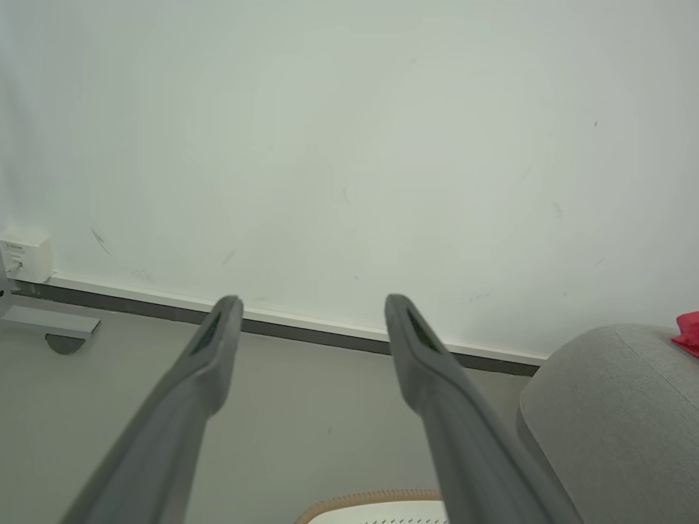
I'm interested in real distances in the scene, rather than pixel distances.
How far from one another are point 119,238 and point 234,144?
310 millimetres

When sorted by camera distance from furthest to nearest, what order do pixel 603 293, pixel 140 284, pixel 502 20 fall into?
pixel 603 293, pixel 140 284, pixel 502 20

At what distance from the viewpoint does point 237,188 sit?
2.129 ft

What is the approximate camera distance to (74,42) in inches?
19.97

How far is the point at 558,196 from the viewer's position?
0.737m

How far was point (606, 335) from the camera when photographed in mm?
600

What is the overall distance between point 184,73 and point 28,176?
36.2cm

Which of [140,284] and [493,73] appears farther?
[140,284]

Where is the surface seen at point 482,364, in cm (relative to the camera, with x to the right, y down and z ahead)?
(33.3, 26.1, 92.2)

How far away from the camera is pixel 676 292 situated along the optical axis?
888 millimetres

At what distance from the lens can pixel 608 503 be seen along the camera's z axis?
1.608ft

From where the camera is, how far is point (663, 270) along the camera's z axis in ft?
2.798

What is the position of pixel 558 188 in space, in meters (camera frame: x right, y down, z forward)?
(0.399, -0.140, 0.728)

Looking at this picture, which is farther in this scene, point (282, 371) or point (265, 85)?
point (282, 371)

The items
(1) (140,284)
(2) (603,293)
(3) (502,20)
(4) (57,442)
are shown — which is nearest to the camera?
(4) (57,442)

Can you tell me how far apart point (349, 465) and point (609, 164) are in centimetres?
73.2

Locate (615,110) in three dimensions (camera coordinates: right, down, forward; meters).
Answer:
(0.465, -0.266, 0.669)

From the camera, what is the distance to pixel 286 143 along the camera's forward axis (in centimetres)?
62.4

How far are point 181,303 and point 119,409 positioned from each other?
0.253 meters

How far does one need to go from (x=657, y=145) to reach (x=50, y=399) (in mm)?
1178

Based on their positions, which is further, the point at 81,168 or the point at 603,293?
the point at 603,293

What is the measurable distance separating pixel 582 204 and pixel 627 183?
0.087m

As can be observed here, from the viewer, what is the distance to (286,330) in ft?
2.651
